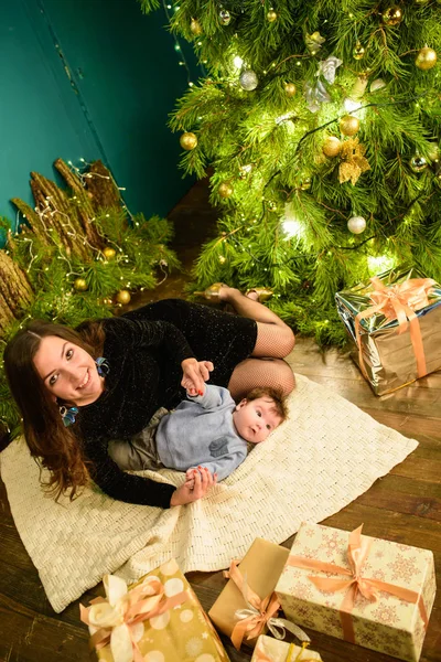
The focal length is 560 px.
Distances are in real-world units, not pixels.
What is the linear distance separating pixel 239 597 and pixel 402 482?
615 millimetres

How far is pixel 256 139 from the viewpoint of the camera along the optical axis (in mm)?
2123

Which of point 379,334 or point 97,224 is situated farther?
point 97,224

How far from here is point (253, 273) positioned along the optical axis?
8.61 feet

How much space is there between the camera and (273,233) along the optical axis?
7.42ft

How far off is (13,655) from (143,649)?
0.56 metres

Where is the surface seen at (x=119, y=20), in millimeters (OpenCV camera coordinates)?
(-586, -1802, 3242)

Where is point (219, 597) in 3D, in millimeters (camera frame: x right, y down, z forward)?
(-1, 697, 1462)

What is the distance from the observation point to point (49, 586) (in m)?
1.74

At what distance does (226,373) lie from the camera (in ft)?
6.95

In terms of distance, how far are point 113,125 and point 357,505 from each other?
256 centimetres

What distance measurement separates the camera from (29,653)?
5.22 ft

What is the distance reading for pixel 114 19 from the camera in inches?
126

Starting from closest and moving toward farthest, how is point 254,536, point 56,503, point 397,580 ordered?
point 397,580 → point 254,536 → point 56,503

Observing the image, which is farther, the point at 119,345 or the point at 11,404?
the point at 11,404

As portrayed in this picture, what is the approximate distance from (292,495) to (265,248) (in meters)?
1.10

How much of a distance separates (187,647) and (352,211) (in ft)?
5.16

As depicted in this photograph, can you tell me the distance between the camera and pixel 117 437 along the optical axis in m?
1.96

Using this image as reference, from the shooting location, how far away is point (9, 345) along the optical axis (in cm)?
165

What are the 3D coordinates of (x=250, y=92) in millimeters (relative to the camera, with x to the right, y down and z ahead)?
(116, -916, 2143)

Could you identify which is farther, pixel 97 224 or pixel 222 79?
pixel 97 224

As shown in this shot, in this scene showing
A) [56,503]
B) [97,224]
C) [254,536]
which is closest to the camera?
[254,536]

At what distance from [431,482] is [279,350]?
75 centimetres
